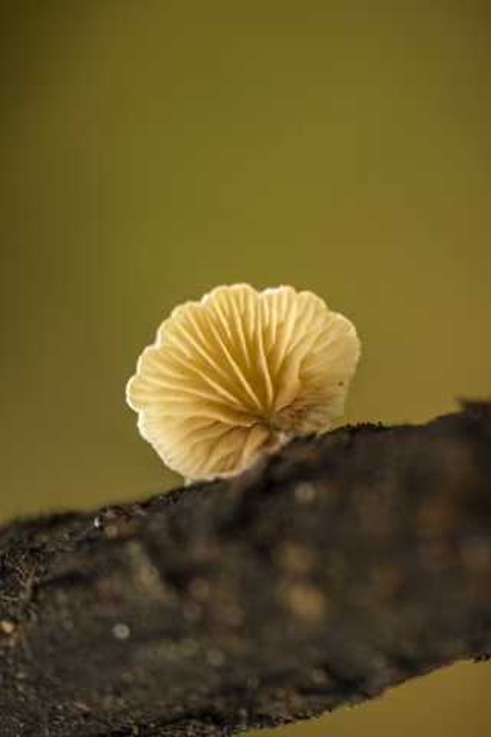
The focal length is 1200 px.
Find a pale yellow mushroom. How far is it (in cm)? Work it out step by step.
Pixel: (241, 376)
Endpoints: (140, 426), (352, 324)
Size in pixels = sqrt((352 - 140)**2 + (426 - 324)**2) = 235 px
True size ~ 1.5 cm
Depth = focal length * true size / size in pixels = 1200 * 1.5 / 235 = 7.7 cm
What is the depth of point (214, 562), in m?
0.062
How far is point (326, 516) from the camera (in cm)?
6.0
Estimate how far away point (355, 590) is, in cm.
5.9
